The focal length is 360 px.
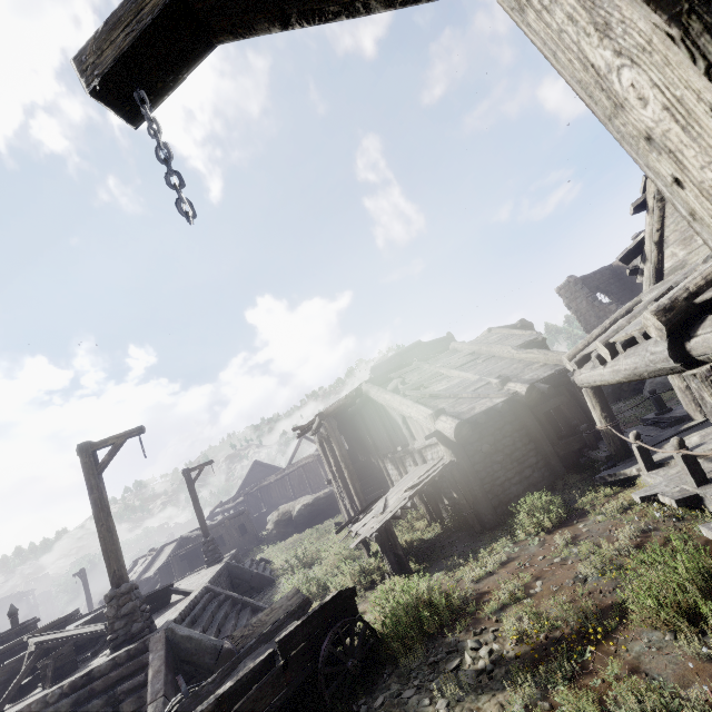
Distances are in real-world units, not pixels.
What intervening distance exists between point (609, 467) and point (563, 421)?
295 cm

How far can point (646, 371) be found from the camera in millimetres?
5523

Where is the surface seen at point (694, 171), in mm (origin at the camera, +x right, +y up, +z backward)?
(670, 364, -704)

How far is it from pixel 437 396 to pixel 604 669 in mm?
8135

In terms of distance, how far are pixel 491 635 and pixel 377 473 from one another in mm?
12949

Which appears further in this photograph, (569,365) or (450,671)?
(569,365)

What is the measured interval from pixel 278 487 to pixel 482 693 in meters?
38.0

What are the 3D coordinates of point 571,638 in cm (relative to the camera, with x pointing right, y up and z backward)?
(261, -341, -431)

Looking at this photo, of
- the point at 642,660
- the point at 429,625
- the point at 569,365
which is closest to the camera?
the point at 642,660

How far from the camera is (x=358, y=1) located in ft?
3.45

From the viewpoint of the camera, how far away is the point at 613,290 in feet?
92.6

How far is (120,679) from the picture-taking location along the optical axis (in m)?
6.89

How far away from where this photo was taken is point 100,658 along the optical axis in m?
8.18

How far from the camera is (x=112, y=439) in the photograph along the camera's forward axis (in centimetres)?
929

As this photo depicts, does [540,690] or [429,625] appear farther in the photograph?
[429,625]

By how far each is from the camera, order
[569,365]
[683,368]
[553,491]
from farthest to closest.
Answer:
[553,491] > [569,365] > [683,368]

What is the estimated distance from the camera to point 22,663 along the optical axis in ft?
30.3

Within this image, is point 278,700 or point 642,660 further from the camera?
point 278,700

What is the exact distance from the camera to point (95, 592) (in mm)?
67375

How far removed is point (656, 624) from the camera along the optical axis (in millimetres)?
3828

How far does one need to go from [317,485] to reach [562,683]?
34708 mm

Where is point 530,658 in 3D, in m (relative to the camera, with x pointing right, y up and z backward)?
(2.11, -3.66, -4.31)

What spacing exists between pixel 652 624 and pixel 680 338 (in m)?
3.44
